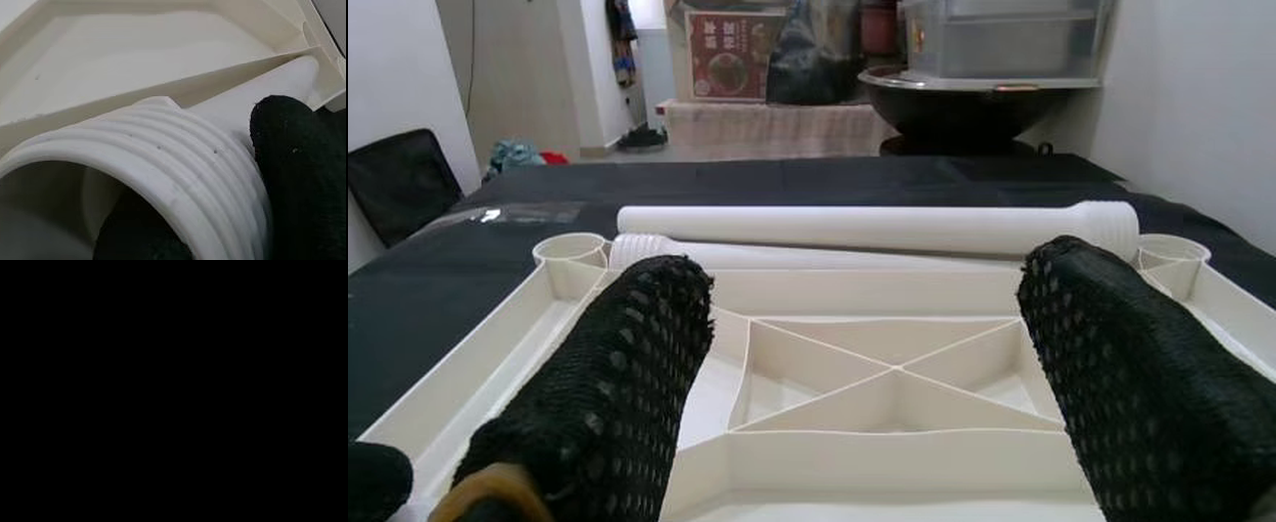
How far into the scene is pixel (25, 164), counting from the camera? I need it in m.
0.063 meters
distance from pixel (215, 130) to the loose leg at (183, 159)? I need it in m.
0.014 meters
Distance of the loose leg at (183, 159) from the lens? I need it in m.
0.065 meters
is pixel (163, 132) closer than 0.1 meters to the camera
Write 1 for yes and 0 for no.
1
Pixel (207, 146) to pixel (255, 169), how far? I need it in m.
0.011 meters
